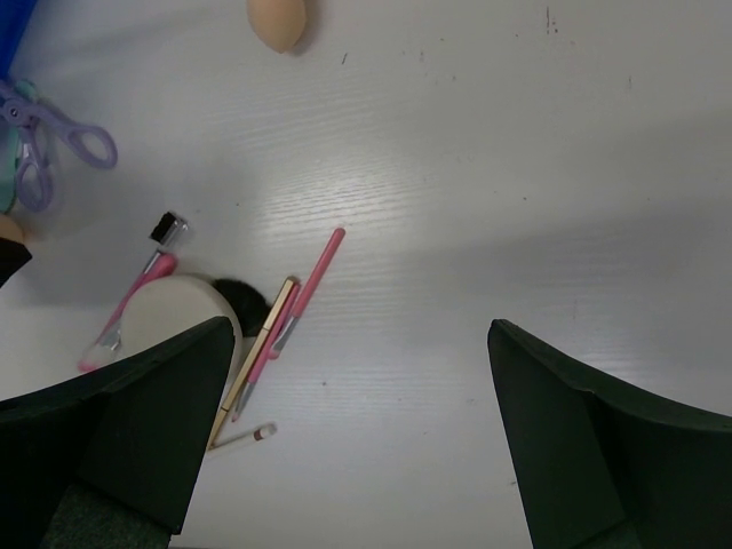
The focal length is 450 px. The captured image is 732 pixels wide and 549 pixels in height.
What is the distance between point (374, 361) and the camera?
299 millimetres

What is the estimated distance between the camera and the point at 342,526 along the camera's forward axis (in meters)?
0.328

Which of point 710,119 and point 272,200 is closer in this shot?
point 710,119

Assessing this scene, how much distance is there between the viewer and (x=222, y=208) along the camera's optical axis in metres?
0.303

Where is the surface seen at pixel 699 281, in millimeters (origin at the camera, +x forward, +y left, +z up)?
(248, -180, -6)

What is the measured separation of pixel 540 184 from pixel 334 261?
133 millimetres

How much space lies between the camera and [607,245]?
255 mm

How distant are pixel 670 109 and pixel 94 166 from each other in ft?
1.206

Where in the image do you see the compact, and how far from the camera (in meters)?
[172,320], 0.303 meters

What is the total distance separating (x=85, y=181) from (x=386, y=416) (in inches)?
10.76

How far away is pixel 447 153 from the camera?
0.265 metres

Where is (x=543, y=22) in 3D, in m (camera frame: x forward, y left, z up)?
(0.242, -0.091, 0.136)

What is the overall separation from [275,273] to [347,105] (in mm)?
118

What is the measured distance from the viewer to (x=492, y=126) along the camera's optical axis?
0.257 metres

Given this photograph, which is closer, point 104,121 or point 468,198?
point 468,198

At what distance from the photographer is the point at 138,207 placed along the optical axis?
0.317 metres

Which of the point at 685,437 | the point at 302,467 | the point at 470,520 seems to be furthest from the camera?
the point at 302,467

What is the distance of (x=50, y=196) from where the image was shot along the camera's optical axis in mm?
331
